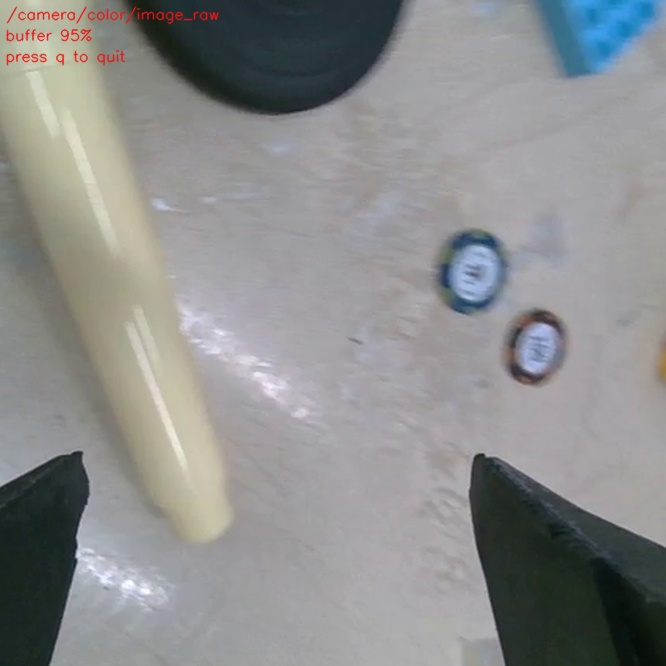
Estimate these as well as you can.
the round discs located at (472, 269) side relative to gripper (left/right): right
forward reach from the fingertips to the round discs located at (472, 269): 16.0 cm
